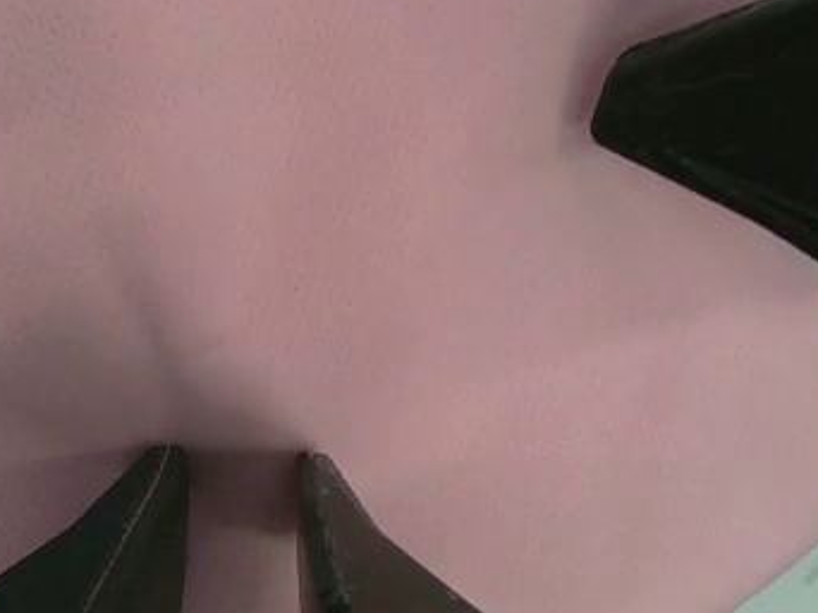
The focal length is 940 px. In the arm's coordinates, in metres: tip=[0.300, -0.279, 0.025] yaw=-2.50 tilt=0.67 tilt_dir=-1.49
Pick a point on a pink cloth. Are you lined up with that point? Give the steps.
Pink cloth: at (13, 108)
Spot straight below the gripper: (233, 461)
Offset right in the image: about -0.030 m
Offset up in the image: about 0.056 m
Image right, in the arm's axes = (cos(yaw), sin(yaw)) = (cos(-2.50), sin(-2.50)) = (-0.801, -0.598)
Image up, in the arm's axes = (-sin(yaw), cos(yaw)) = (0.598, -0.801)
Move = offset right * image right + offset up * image up = -0.030 * (-0.801, -0.598) + 0.056 * (0.598, -0.801) = (0.058, -0.027) m
Target = tip + move = (0.300, -0.279) + (0.058, -0.027) = (0.358, -0.306) m
Length of the move = sqrt(0.058^2 + (-0.027)^2) = 0.064 m
Lined up (within 0.02 m)? 0.064 >= 0.02, so no
